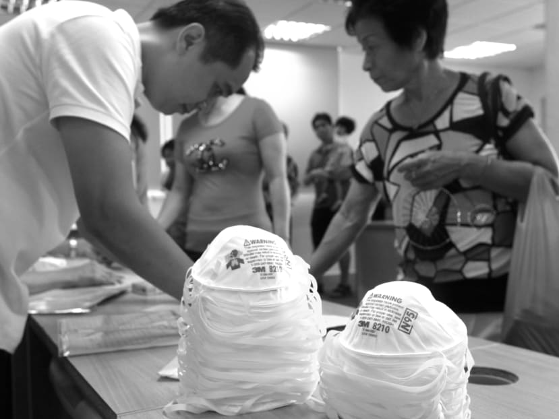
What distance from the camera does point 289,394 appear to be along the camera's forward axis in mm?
619

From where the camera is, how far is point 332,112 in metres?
6.38

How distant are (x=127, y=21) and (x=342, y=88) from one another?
20.3 ft

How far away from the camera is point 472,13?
211 inches

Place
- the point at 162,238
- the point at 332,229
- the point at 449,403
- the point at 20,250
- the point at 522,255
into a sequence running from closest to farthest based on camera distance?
1. the point at 449,403
2. the point at 162,238
3. the point at 20,250
4. the point at 522,255
5. the point at 332,229

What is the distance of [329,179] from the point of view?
16.9 ft

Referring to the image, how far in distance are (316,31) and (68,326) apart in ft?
17.1

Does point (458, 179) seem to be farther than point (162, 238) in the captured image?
Yes

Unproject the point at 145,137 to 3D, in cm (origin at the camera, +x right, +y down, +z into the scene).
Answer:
(-68, -37, 298)

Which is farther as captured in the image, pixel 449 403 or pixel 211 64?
pixel 211 64

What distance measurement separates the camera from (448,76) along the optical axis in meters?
1.37

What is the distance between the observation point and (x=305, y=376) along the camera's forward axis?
0.62 metres

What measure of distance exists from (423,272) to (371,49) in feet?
1.75

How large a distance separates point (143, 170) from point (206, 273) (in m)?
2.18

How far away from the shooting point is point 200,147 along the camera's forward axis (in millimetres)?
1920

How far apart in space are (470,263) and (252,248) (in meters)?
0.82

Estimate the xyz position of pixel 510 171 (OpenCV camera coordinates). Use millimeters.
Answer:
(487, -80, 1228)

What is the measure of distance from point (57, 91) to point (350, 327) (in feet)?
1.91

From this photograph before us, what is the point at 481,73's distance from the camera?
134 cm

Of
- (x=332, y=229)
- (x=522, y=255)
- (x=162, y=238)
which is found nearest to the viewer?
(x=162, y=238)

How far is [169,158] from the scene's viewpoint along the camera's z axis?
15.1 feet

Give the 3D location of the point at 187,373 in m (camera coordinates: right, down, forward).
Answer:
(-0.10, 0.17, 0.62)

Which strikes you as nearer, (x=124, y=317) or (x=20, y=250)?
(x=20, y=250)
